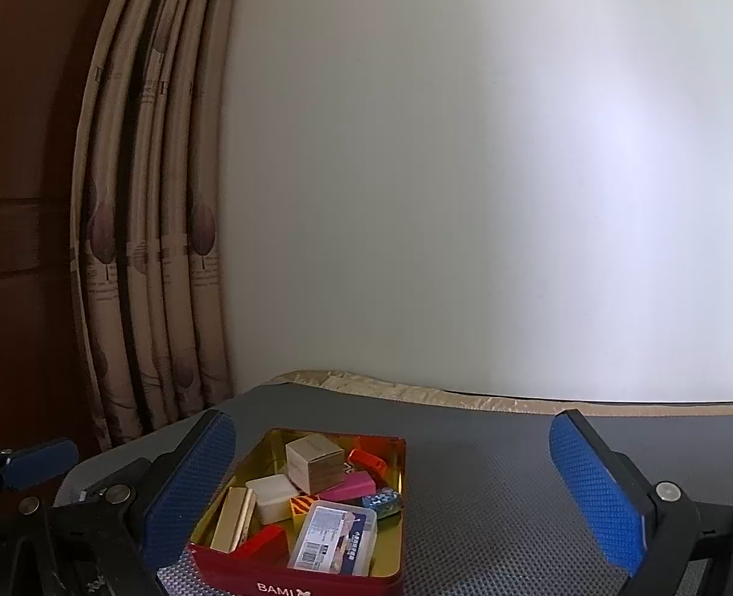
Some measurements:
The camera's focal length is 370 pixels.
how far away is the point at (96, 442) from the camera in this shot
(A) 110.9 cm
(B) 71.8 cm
B
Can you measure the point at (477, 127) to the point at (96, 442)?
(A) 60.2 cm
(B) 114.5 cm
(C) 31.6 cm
B
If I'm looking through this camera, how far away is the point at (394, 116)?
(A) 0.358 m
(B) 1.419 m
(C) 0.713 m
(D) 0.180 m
C
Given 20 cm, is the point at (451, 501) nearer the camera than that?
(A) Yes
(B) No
B
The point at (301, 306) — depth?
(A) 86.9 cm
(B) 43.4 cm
A
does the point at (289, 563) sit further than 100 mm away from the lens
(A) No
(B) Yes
B
